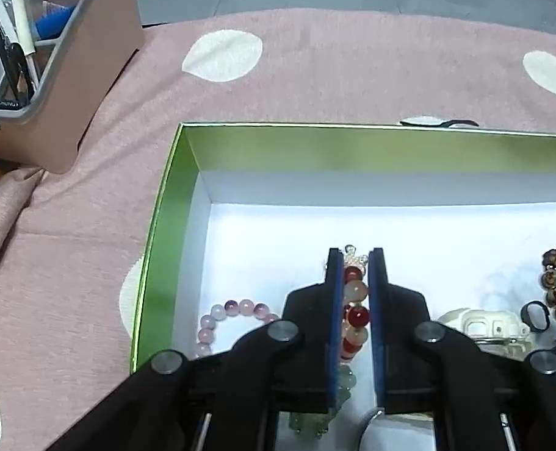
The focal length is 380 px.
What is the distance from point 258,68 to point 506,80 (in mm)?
222

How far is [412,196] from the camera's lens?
0.208 m

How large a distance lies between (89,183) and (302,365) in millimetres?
222

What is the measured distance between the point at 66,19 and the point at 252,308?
0.846ft

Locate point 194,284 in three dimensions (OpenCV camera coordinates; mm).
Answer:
(-44, 32, 193)

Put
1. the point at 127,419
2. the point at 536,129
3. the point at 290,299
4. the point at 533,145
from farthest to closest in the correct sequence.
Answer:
the point at 536,129
the point at 533,145
the point at 290,299
the point at 127,419

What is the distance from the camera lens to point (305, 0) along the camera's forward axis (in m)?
1.078

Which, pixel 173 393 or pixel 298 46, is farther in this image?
pixel 298 46

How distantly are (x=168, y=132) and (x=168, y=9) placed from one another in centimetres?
109.7

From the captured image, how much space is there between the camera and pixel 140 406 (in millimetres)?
66

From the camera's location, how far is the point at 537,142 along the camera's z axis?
0.158 m

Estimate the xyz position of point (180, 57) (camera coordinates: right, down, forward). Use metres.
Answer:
(-0.089, -0.140, 0.295)

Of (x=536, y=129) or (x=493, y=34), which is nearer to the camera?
(x=536, y=129)

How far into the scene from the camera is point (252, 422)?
0.061 metres

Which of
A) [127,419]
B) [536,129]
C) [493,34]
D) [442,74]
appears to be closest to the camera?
[127,419]

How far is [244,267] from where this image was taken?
0.684 ft

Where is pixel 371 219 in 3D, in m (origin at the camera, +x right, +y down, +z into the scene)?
(0.055, -0.003, 0.216)

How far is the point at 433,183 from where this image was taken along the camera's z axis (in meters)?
0.194

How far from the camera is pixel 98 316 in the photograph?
20.1 centimetres

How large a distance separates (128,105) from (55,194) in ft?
0.301

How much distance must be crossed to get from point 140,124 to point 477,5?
1393mm

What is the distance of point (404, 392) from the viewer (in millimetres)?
67

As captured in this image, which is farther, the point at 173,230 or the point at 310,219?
the point at 310,219
